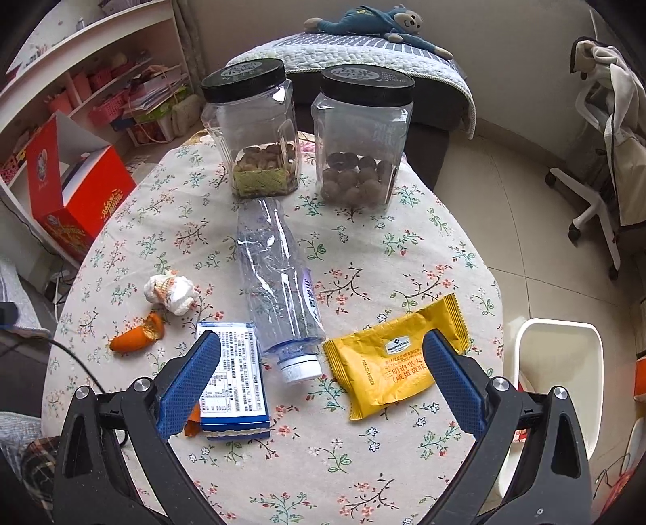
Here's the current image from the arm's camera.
Question: The spot at pixel <280, 103>: less than 20 in from camera? (Y/N)
Answer: Y

Question: I wonder if the spot at pixel <332, 366> is further away from the camera than the spot at pixel <136, 197>. (Y/N)
Answer: N

Question: I'm trying to figure out if the spot at pixel <527, 334> or the spot at pixel <204, 218> is closer to the camera. Which? Use a full sentence.
Answer: Of the spot at pixel <204, 218> and the spot at pixel <527, 334>, the one nearer the lens is the spot at pixel <527, 334>.

Question: Range to the spot at pixel <265, 256>? Use a full sentence.
Answer: The depth at the spot at pixel <265, 256> is 8.5 in.

Question: From the viewpoint of this shot, is the spot at pixel <269, 293> under 3 in away? (Y/N)
Answer: N

Question: Could you work out the distance between the spot at pixel <332, 366> and the spot at pixel <204, 218>? Use a full sentence.
Answer: Taking depth into account, the spot at pixel <332, 366> and the spot at pixel <204, 218> are 9.7 in apart.

